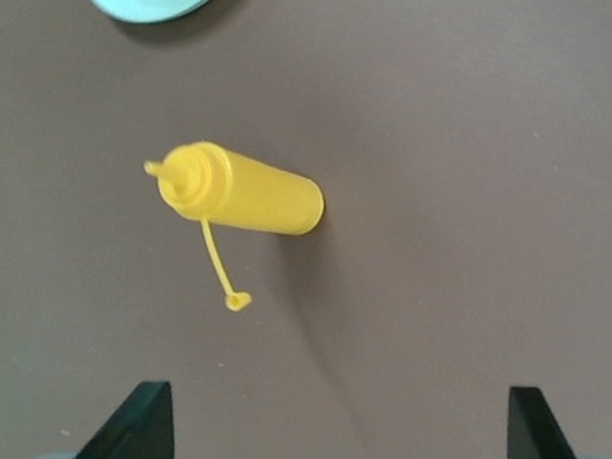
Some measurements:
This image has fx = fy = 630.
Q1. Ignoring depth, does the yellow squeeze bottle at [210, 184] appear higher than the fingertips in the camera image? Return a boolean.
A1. True

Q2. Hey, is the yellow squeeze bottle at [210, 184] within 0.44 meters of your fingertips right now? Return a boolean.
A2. True

